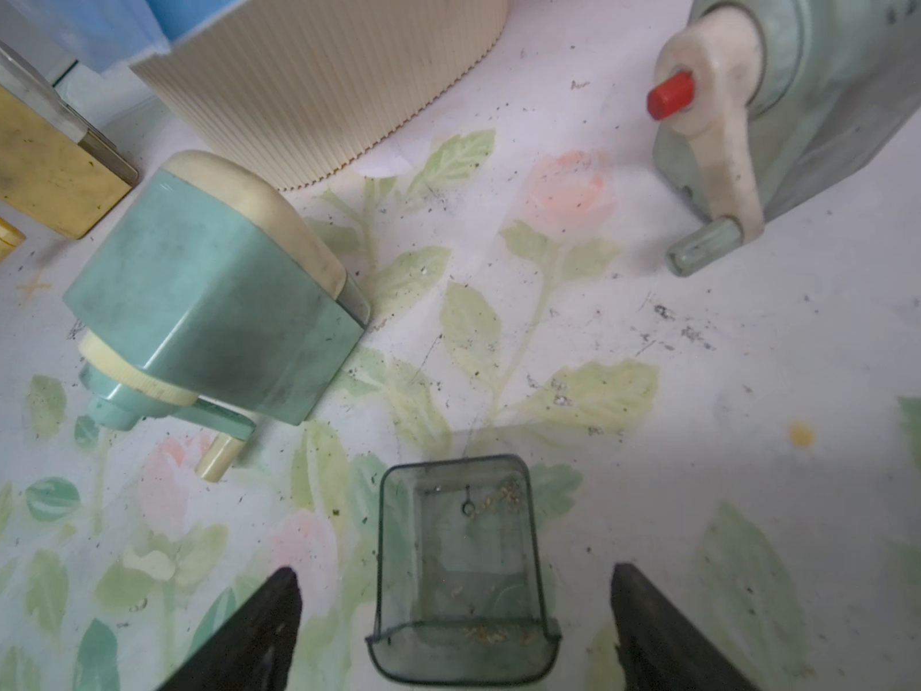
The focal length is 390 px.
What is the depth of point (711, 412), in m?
0.139
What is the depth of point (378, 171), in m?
0.210
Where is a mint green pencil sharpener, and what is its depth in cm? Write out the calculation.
Position in the image: (210, 300)
Edge pixels: (131, 427), (295, 211)
Apparent span = √((295 - 131)² + (427 - 211)²) = 271 px
Actual span ≈ 8.4 cm
Depth = focal length × actual span / apparent span = 390 × 8.4 / 271 = 12.1 cm
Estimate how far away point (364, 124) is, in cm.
20.3
